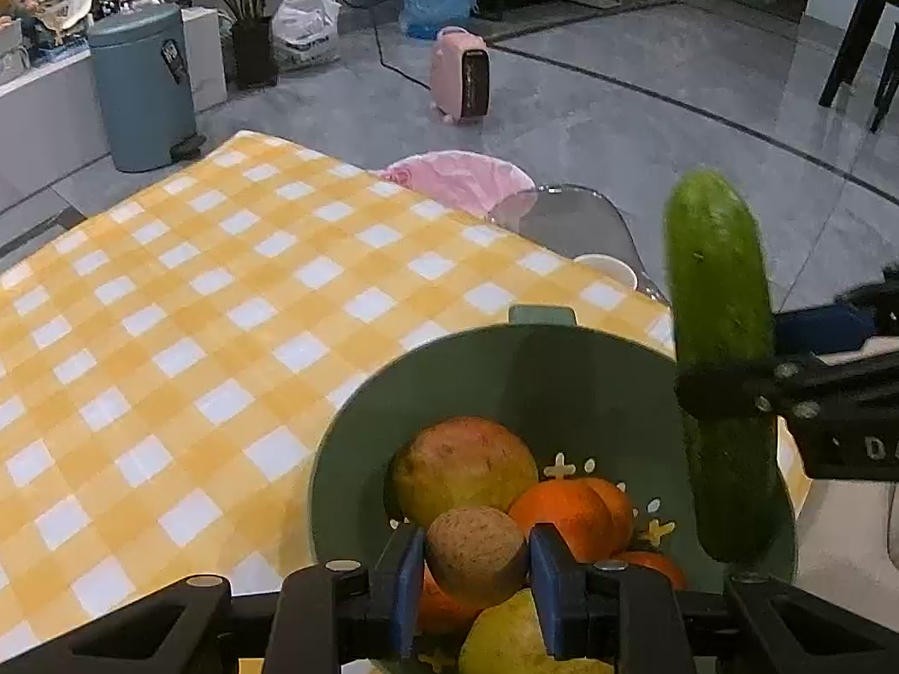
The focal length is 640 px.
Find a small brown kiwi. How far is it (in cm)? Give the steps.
Pixel: (477, 558)
Edges: (474, 507), (480, 610)
Apparent size = sqrt((480 - 474)^2 + (610 - 507)^2) = 103 px
Actual size ≈ 2.5 cm
Depth = focal length * actual size / apparent size = 640 * 2.5 / 103 = 15.5 cm
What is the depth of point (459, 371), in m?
0.306
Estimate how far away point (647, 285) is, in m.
0.826
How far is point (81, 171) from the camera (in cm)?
142.4
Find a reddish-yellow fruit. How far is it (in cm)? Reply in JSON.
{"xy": [460, 468], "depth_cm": 27.4}
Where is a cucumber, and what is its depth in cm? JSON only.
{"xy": [725, 339], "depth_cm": 20.2}
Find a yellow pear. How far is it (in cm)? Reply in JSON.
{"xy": [524, 665], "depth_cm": 21.6}
